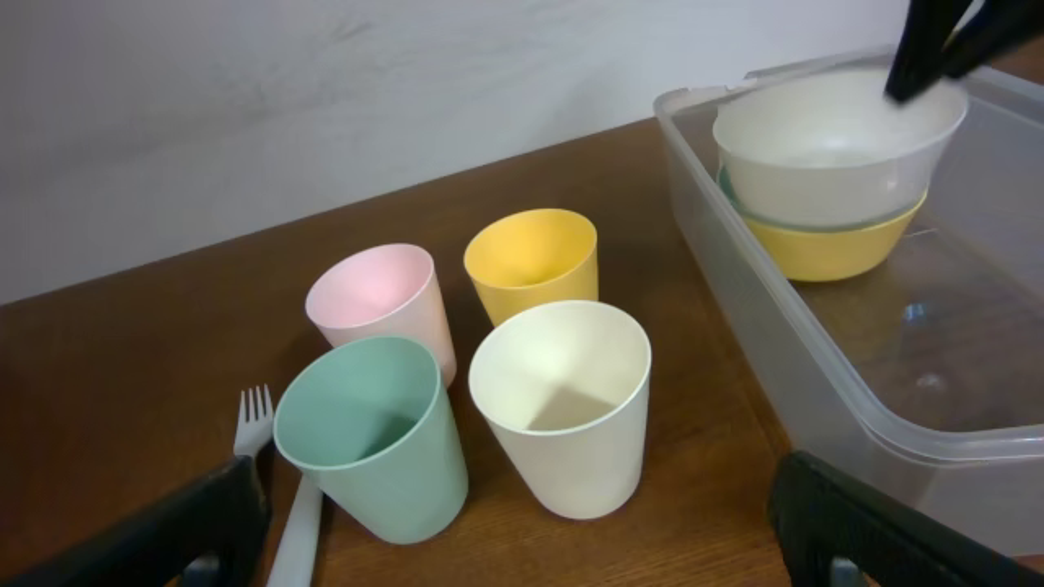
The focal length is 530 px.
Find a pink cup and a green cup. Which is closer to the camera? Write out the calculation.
Pink cup: pixel (376, 295), depth ~ 34.0 cm
Green cup: pixel (367, 439), depth ~ 29.0 cm
Depths: 29.0 < 34.0
Answer: green cup
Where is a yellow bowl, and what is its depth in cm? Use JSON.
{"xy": [818, 255], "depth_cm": 32.8}
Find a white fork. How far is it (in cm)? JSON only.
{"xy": [255, 410], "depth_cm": 36.6}
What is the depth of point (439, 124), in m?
0.574
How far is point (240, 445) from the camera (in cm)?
33.5
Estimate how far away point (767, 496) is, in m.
0.244
